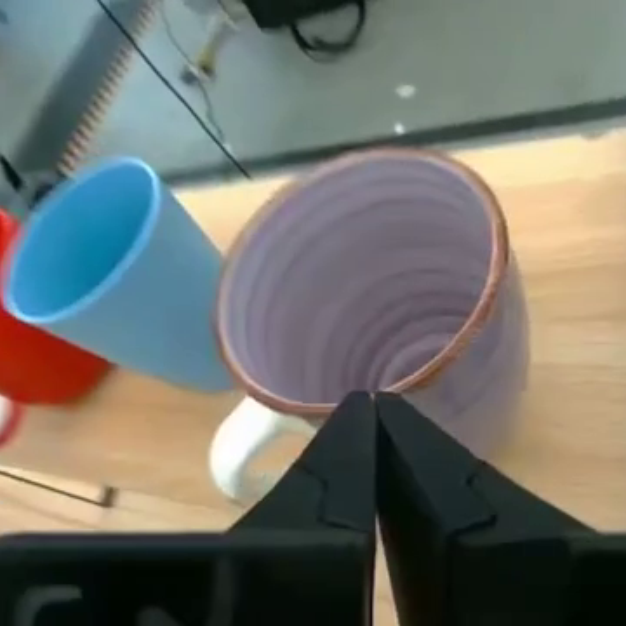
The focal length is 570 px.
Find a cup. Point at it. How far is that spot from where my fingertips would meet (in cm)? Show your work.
Where the fingertips would meet: at (381, 412), depth ≈ 10.9 cm
Cup: at (89, 232), depth ≈ 26.4 cm
Forward = object depth − fingertip depth = 26.4 − 10.9 = 15.5 cm
Right of the fingertips ≈ -12.2 cm
Down from the fingertips ≈ -5.8 cm
Straight-line distance = √(forward² + right² + down²) = √(15.5² + (-12.2)² + (-5.8)²) = 20.6 cm
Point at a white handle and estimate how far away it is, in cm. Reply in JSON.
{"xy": [254, 425], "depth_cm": 17.1}
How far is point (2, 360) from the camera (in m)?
0.29
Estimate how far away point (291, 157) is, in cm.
215.6
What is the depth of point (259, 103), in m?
2.42
